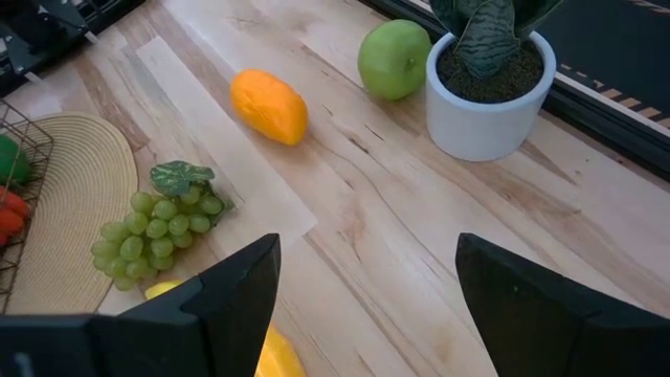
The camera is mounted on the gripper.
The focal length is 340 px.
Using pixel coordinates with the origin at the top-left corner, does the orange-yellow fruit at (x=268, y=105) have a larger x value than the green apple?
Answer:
no
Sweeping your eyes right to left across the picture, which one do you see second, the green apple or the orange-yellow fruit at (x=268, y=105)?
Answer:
the orange-yellow fruit
